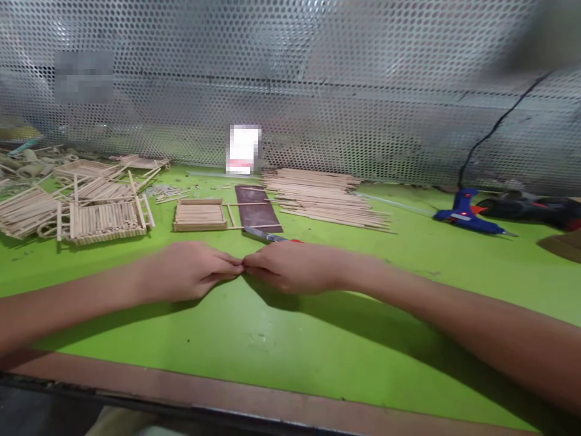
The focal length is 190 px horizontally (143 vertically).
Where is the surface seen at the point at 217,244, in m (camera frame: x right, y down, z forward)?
(-0.120, 0.059, 0.302)

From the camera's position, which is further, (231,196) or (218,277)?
(231,196)

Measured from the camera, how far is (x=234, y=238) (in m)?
0.32

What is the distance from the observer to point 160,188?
37.5 centimetres

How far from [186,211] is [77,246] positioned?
0.617 ft

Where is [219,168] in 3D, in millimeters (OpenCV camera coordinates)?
(-220, -211, 569)

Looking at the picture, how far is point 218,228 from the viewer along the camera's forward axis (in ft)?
1.04

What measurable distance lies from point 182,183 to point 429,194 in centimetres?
70.9

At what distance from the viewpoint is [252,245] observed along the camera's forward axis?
322 millimetres

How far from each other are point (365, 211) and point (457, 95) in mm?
350

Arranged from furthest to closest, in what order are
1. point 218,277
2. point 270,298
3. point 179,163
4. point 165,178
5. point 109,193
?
point 179,163, point 165,178, point 109,193, point 270,298, point 218,277

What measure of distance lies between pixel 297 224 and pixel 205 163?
394 mm

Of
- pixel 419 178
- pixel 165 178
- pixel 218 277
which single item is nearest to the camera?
pixel 218 277

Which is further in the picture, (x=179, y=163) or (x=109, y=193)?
(x=179, y=163)

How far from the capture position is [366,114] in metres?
0.52

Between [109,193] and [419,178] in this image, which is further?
[419,178]

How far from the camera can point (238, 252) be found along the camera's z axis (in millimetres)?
301

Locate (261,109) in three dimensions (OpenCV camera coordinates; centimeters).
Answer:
(-7.1, -34.8, 46.4)

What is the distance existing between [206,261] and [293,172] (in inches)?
18.35

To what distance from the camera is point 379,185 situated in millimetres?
715

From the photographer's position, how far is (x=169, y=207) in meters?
0.34

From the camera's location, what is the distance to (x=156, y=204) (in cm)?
33.9

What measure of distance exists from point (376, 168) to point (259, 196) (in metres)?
0.38
